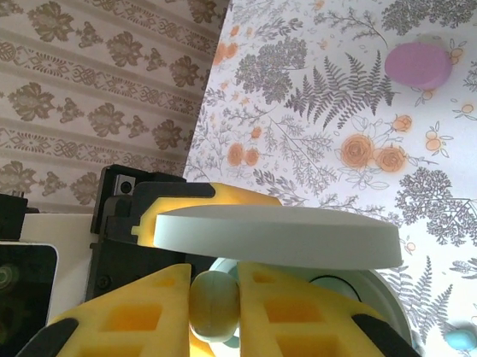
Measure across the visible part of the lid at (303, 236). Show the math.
True span ≈ 5.2 cm
Endpoints: (155, 226), (399, 244)
Apparent span = √((399 − 155)² + (244 − 226)²) = 245 px
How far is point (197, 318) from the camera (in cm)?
8.5
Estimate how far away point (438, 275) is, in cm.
30.2
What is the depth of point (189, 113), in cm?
75.3
